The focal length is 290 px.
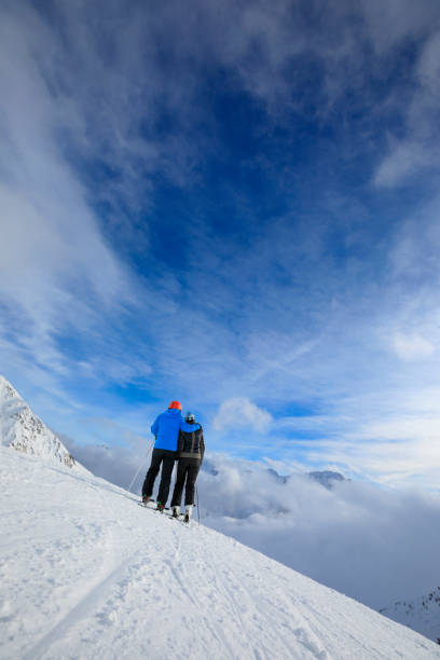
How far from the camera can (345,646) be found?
10.6ft

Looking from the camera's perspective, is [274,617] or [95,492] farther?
[95,492]

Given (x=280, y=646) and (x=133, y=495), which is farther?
(x=133, y=495)

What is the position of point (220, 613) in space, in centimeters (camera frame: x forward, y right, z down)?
(295, 1, 291)

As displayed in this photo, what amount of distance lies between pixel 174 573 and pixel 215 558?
191 centimetres

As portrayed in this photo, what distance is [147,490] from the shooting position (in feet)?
28.4

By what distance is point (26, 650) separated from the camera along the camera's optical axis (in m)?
1.59

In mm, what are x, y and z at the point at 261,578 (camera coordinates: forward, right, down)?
(4816, 695, 4163)

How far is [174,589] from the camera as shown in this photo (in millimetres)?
3105

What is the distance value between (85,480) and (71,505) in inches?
156

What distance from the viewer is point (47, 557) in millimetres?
2754

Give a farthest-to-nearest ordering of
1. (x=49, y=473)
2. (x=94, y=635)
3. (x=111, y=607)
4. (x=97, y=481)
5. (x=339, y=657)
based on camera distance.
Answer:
(x=97, y=481) > (x=49, y=473) > (x=339, y=657) > (x=111, y=607) > (x=94, y=635)

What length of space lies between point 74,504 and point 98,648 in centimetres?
413

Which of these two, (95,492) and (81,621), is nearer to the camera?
(81,621)

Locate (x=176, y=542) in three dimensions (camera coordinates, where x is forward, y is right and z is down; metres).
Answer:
(5.20, -0.79, 3.85)

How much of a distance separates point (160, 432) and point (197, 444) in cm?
121

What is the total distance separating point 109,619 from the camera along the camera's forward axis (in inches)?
84.0

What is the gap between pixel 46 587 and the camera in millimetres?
2215

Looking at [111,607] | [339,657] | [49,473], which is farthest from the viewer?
[49,473]

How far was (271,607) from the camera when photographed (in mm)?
3605

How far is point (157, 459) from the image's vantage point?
867 centimetres

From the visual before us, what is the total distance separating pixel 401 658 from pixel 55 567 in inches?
168

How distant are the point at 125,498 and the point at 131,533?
13.7 feet
